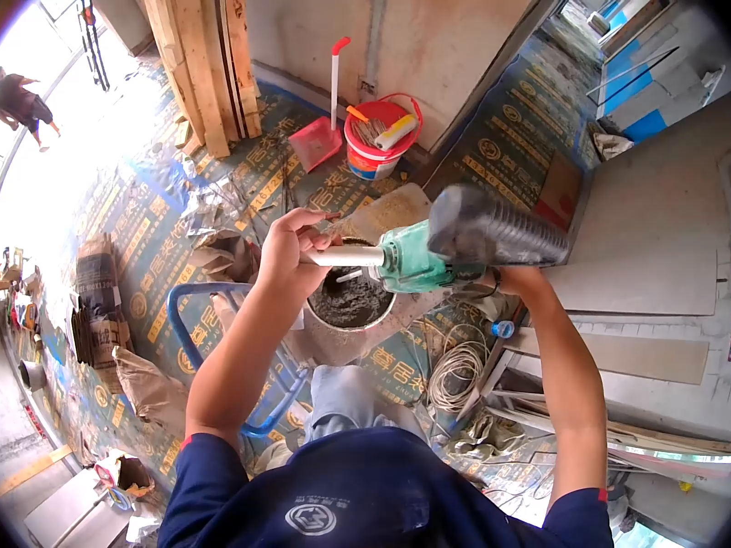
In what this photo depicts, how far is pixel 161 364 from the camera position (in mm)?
1209

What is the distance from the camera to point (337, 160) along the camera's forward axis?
146.1cm

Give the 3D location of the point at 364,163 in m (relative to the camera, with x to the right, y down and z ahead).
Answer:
(-0.004, -0.537, 1.290)

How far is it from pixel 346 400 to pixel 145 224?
5.238 feet

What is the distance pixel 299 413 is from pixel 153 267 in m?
1.196

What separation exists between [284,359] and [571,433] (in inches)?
37.23

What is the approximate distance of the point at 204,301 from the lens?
140.3 cm

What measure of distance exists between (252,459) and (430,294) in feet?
4.293

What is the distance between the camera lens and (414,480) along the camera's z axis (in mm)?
280

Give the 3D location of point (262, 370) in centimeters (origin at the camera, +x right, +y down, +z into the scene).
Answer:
(-12.4, 11.6, 31.1)

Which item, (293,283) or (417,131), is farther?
(417,131)

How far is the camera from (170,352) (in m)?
1.335

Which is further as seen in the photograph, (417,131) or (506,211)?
(417,131)

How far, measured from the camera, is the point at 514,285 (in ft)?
1.142

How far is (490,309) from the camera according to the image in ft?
4.334

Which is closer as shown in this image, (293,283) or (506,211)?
(506,211)

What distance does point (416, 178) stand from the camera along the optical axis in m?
1.452

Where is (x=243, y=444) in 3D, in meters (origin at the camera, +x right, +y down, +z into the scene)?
(-0.678, 0.943, 1.241)

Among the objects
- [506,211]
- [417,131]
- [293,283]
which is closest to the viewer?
[506,211]

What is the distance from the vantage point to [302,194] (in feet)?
4.768

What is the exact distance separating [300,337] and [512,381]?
1344 mm

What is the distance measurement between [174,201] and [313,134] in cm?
91.0

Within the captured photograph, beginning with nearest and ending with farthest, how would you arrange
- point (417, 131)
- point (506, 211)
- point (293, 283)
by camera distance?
point (506, 211) < point (293, 283) < point (417, 131)
